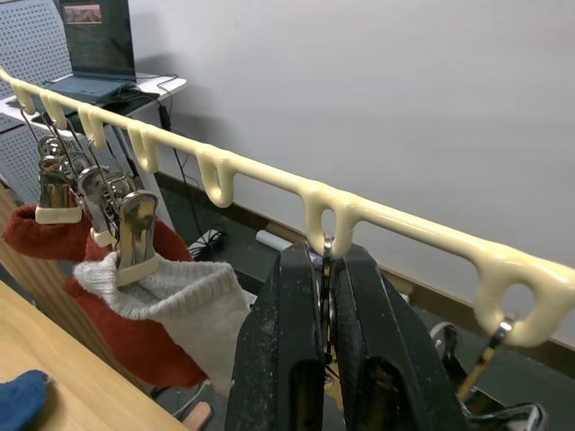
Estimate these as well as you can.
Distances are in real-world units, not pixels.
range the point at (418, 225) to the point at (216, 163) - 0.060 meters
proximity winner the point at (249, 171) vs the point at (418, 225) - The point at (418, 225)
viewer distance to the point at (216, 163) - 0.105 meters
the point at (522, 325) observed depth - 0.075 meters
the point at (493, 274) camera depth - 0.071 meters
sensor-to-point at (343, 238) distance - 0.086 meters
